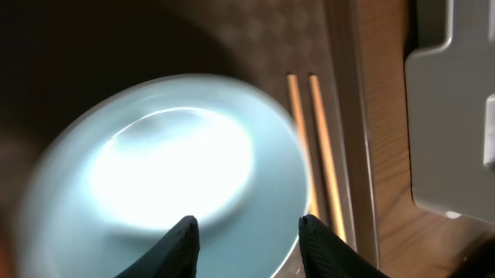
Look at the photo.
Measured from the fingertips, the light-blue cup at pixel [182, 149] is 7.0 cm away.
